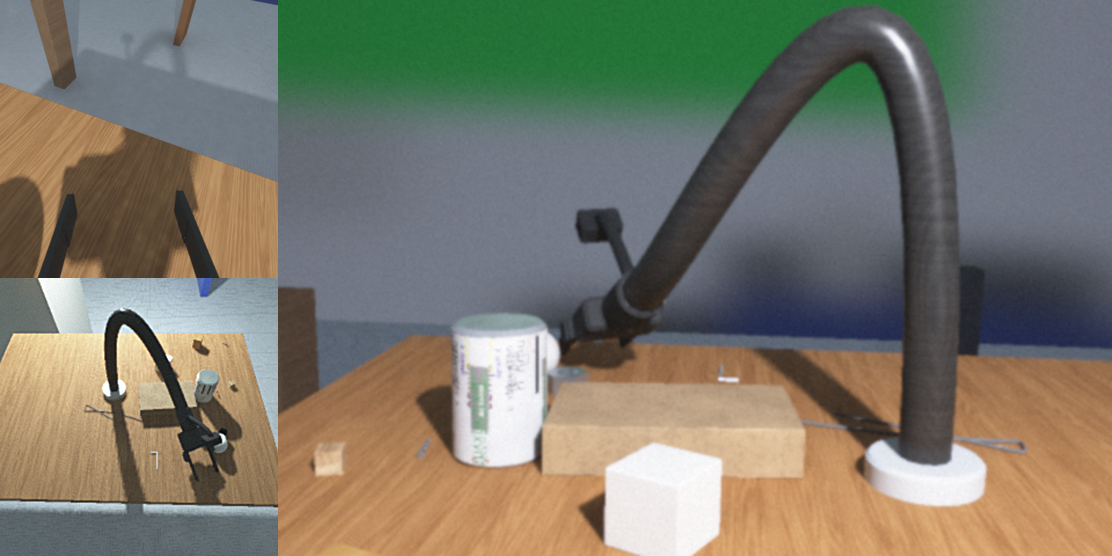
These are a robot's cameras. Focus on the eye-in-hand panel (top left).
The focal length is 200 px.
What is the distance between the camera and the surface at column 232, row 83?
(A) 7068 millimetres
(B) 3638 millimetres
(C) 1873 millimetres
(C)
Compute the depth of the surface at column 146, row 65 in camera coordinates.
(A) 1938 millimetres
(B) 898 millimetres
(A)
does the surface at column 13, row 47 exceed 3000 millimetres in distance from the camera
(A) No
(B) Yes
(A)
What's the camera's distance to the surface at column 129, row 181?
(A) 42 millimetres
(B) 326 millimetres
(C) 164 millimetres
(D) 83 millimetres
(C)
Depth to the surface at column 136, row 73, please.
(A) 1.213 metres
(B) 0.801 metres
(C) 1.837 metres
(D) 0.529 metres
(C)
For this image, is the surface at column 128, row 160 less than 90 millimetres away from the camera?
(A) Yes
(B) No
(B)
